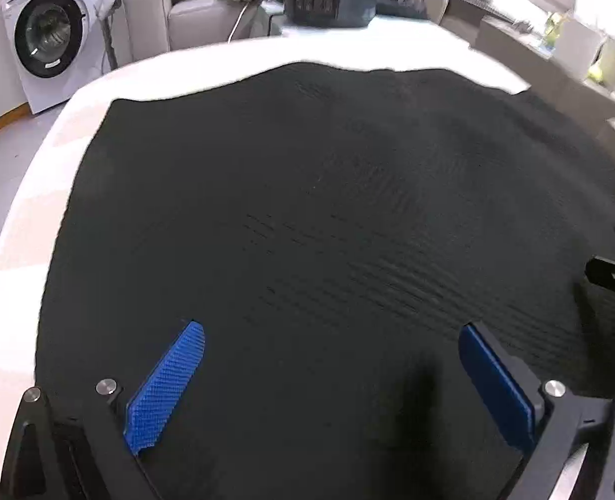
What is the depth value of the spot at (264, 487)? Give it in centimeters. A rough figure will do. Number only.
10

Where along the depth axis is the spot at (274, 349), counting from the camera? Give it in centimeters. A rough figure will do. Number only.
14

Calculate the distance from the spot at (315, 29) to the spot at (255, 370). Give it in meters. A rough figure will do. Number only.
0.87

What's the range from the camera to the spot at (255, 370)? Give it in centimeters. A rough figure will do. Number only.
14

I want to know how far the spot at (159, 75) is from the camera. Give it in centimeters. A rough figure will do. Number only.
35

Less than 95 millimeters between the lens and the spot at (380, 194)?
No.

